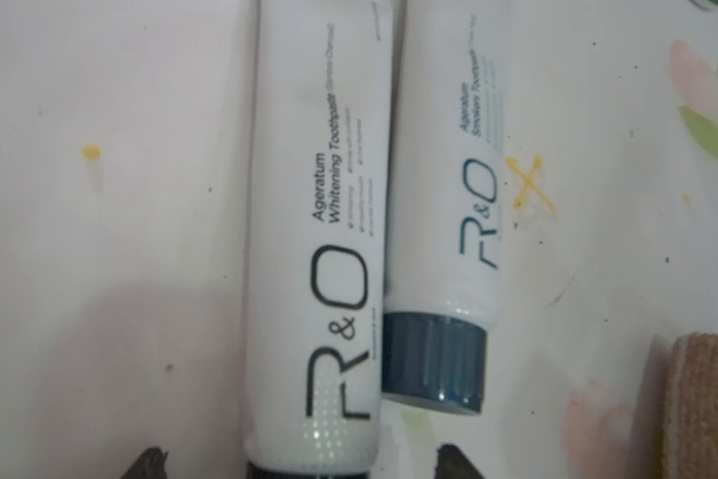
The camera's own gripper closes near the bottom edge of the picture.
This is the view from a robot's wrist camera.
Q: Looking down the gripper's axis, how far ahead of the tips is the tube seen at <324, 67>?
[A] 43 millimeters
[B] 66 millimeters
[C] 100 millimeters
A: B
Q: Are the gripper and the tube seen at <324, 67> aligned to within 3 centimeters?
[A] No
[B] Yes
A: A
